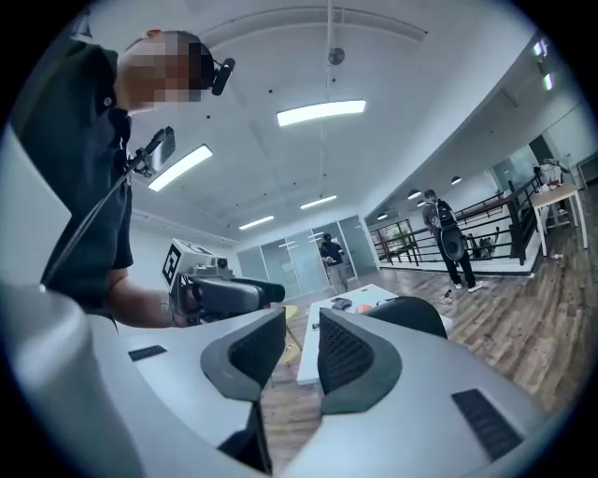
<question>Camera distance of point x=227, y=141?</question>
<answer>2.17m</answer>
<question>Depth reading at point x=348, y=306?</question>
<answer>0.95m</answer>
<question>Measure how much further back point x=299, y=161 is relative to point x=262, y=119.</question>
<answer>1.31m</answer>
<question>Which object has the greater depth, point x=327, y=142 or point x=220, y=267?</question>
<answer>Point x=327, y=142</answer>
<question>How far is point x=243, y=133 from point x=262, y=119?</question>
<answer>0.45m</answer>
